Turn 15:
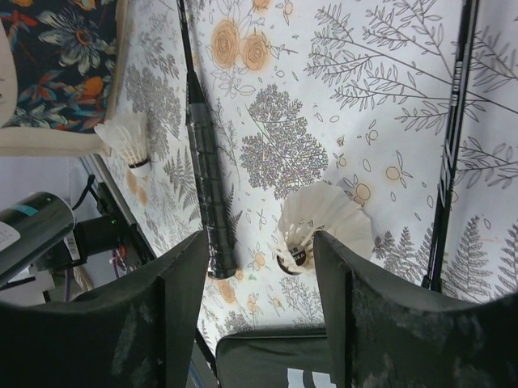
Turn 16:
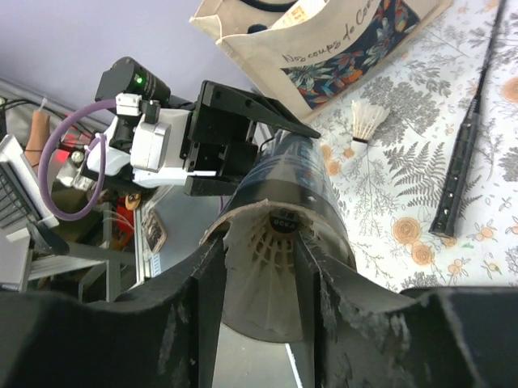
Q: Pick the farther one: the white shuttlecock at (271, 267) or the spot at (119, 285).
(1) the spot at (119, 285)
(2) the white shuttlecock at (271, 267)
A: (1) the spot at (119, 285)
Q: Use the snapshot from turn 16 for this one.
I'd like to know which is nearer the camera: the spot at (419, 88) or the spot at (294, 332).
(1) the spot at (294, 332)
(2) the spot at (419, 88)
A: (1) the spot at (294, 332)
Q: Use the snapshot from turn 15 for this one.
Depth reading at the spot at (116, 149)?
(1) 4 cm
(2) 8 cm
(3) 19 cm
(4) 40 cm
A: (4) 40 cm
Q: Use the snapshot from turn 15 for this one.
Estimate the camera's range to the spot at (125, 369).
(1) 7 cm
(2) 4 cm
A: (1) 7 cm
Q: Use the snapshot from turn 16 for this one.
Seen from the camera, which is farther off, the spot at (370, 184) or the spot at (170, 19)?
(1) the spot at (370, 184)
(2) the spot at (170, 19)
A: (2) the spot at (170, 19)
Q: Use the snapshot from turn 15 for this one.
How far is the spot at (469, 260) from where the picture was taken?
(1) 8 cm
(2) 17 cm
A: (2) 17 cm
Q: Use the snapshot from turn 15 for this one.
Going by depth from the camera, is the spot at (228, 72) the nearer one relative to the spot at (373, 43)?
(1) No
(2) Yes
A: (1) No
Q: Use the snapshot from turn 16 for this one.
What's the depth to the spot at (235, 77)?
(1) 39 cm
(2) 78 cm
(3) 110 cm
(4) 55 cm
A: (2) 78 cm
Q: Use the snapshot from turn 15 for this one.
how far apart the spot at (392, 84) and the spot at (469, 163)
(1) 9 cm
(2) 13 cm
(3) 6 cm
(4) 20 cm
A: (3) 6 cm
